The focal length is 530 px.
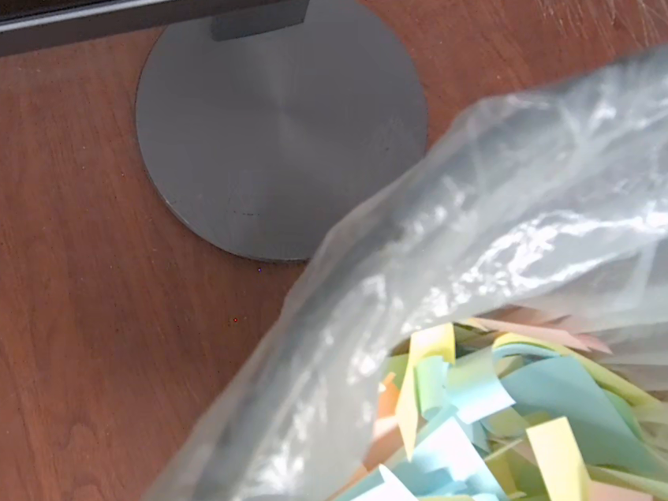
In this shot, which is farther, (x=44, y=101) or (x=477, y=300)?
(x=44, y=101)

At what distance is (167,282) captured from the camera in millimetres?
318

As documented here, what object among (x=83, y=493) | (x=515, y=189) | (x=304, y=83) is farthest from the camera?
(x=304, y=83)

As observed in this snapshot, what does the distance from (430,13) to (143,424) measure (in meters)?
0.328

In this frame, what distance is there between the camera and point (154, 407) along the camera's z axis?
301 millimetres

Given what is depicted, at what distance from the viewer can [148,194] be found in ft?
1.069

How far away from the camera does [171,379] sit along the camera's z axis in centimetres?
30.7

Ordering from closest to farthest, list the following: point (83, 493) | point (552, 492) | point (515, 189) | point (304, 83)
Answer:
point (515, 189) < point (552, 492) < point (83, 493) < point (304, 83)

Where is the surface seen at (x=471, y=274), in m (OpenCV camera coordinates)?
(0.026, 0.005, 0.118)

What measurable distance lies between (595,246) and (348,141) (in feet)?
0.805

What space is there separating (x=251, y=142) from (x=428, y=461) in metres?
0.216

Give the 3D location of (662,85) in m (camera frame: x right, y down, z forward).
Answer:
(0.054, -0.026, 0.104)

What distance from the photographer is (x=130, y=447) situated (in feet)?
0.963

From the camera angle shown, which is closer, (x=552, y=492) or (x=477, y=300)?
(x=477, y=300)

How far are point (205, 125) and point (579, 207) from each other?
262 millimetres

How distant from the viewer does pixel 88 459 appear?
11.27 inches

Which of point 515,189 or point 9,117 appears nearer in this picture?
point 515,189

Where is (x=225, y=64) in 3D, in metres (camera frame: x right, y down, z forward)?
(-0.075, -0.116, 0.346)

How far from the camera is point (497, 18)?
0.413 m

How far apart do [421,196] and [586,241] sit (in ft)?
0.134

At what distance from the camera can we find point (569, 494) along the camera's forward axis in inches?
7.55

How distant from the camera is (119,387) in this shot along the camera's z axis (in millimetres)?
298
